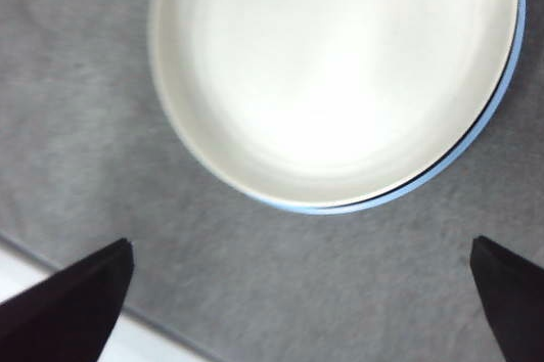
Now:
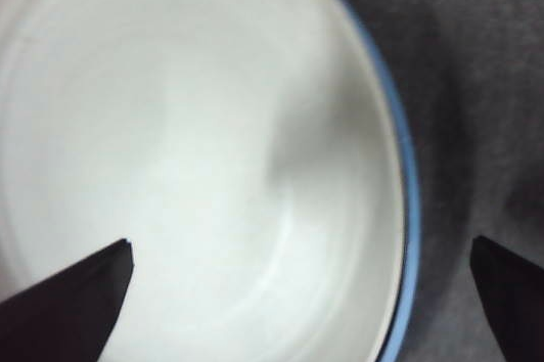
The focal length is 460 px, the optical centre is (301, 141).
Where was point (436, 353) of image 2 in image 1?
[512, 129]
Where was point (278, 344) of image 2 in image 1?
[398, 131]
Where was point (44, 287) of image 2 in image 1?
on the gripper
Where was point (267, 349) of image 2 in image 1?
[389, 136]
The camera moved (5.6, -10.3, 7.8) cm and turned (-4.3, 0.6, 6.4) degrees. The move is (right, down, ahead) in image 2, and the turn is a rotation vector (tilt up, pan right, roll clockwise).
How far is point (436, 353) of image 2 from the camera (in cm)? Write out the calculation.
Match in image 1: (512, 129)
Lens distortion: small
With the camera's turn undone = (512, 129) rotated by (4.3, -0.6, -6.4) degrees = (503, 71)
Disparity in y = 71 − 353 = -282 px
Pixels from centre = 71 − 141 = -70 px
Depth = (focal length × move down − pixels from centre × move ahead) / disparity = (460 × (-10.3) − (-70) × 7.8) / (-282) = (-4738 − (-546)) / (-282) = -4192 / (-282) = 14.9 cm
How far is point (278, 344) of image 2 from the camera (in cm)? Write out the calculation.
Match in image 1: (398, 131)
Lens distortion: small
With the camera's turn undone = (398, 131) rotated by (4.3, -0.6, -6.4) degrees = (390, 86)
Disparity in y = 86 − 344 = -258 px
Pixels from centre = 86 − 141 = -55 px
Depth = (focal length × move down − pixels from centre × move ahead) / disparity = (460 × (-10.3) − (-55) × 7.8) / (-258) = (-4738 − (-429)) / (-258) = -4309 / (-258) = 16.7 cm
